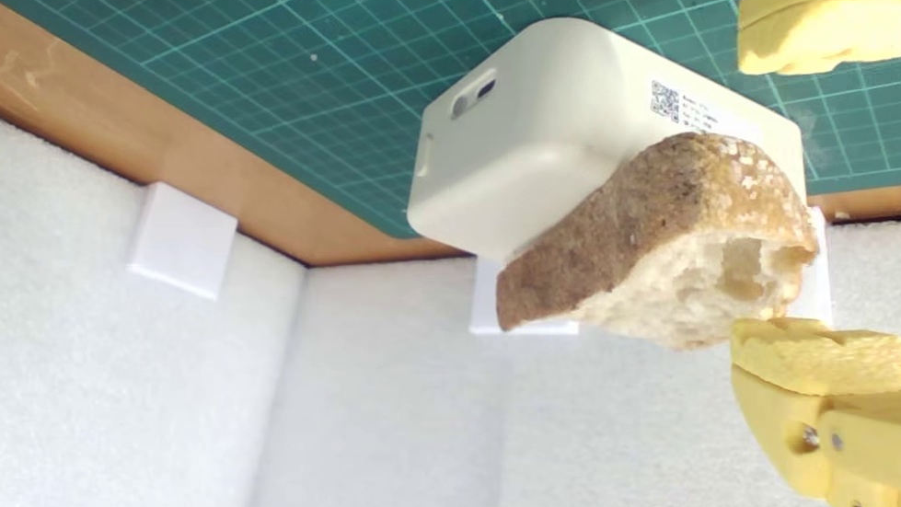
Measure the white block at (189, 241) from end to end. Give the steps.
Real size ≈ 7.7 cm
Opposite edges: (137, 226), (229, 254)
Apparent size = sqrt((229 - 137)^2 + (254 - 226)^2) = 96 px
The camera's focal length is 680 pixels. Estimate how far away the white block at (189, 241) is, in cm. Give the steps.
Distance from the camera = focal length * real size / apparent size = 680 * 7.7 / 96 = 54.5 cm
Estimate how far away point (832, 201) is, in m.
0.348
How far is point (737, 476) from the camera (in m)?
0.347
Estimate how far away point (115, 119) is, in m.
0.414
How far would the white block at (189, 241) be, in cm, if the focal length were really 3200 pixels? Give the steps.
Distance from the camera = focal length * real size / apparent size = 3200 * 7.7 / 96 = 256.7 cm
